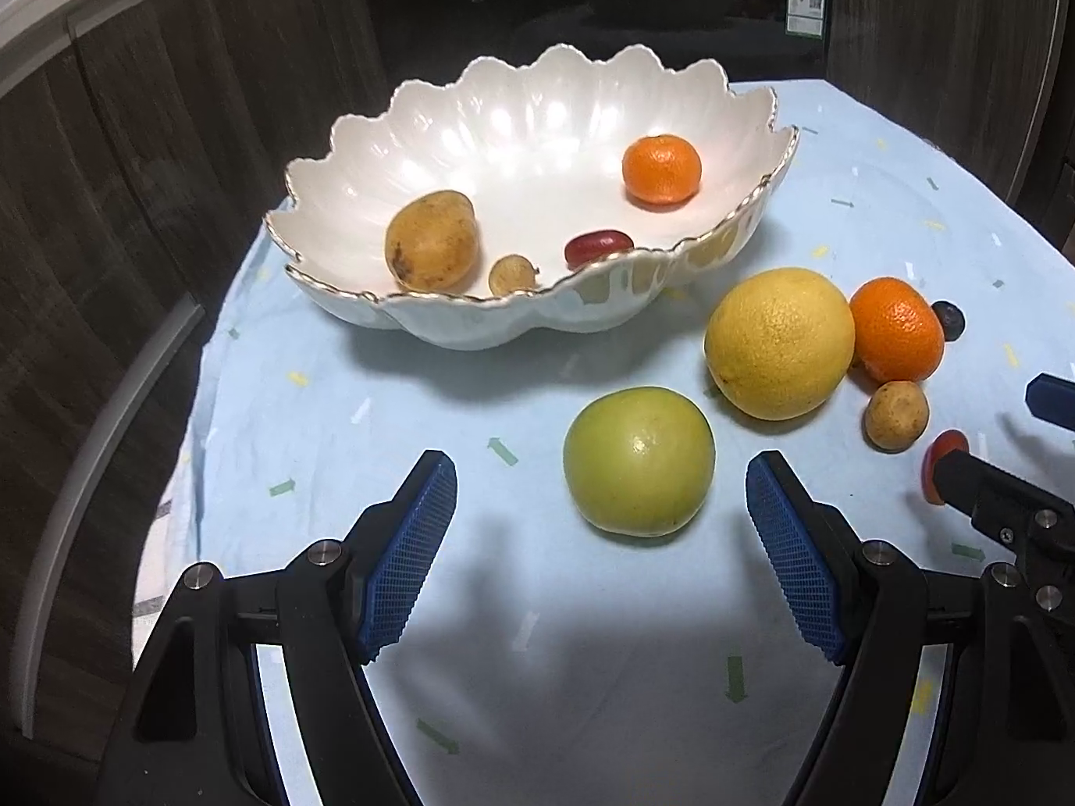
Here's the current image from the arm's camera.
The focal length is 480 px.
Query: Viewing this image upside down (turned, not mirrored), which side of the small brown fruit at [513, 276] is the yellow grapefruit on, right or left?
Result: Left
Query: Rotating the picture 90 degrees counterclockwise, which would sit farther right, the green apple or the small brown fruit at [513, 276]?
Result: The green apple
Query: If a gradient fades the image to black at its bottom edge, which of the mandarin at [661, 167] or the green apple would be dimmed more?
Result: The green apple
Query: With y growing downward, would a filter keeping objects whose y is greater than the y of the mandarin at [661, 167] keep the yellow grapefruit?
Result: Yes
